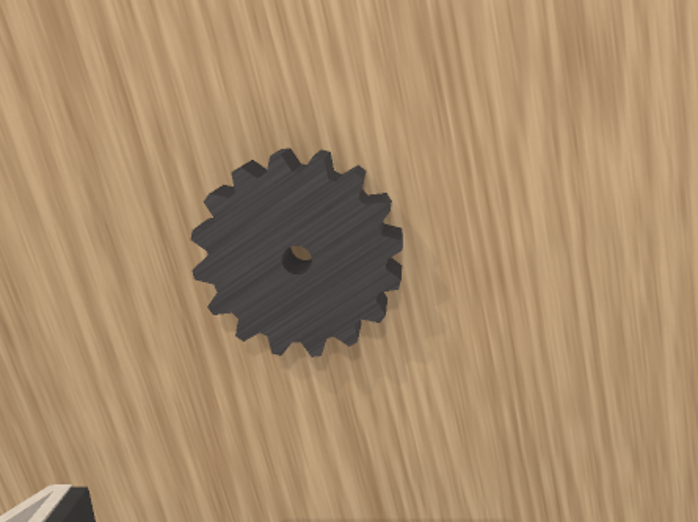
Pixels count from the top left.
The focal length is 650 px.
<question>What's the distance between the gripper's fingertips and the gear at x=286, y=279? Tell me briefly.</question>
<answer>Distance from the fingertips to the gear at x=286, y=279: 95mm.</answer>
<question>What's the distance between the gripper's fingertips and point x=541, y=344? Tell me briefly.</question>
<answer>Distance from the fingertips to point x=541, y=344: 101mm.</answer>
